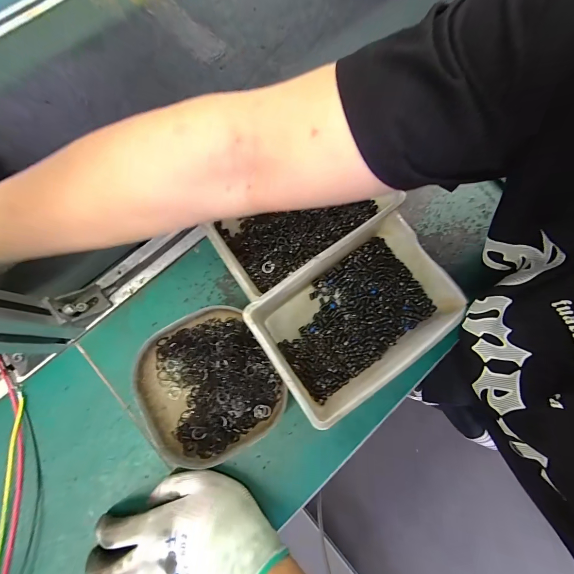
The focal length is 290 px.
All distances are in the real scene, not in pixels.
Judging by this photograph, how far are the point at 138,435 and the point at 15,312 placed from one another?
0.17 m

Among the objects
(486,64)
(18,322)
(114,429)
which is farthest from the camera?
(114,429)

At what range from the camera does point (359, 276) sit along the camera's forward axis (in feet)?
1.15

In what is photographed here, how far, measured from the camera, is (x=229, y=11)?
0.45 metres

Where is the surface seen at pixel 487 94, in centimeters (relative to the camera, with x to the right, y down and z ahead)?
(10.0, -9.6, 14.6)

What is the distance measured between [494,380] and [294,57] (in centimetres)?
49.4

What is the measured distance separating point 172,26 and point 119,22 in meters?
0.09

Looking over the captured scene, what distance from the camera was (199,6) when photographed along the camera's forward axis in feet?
1.48

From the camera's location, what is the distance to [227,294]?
0.35 metres

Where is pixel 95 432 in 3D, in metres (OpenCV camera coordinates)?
(-0.208, 0.159, 0.319)

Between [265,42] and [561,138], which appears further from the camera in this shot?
[265,42]

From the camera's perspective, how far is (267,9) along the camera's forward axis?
0.46m

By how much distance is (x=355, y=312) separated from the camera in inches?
13.36

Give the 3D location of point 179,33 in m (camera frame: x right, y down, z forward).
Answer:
(-0.163, -0.385, 0.446)

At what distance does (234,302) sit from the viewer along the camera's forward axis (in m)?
0.35

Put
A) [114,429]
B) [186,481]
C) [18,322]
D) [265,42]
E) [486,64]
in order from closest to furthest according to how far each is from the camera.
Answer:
[486,64] → [18,322] → [186,481] → [114,429] → [265,42]

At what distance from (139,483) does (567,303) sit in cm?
41.0

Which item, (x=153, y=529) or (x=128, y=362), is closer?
(x=153, y=529)

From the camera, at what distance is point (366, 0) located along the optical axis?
444mm

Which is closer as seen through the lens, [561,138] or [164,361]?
[561,138]

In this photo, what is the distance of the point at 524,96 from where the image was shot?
143mm

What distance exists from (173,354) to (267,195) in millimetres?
214

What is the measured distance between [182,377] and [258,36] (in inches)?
19.83
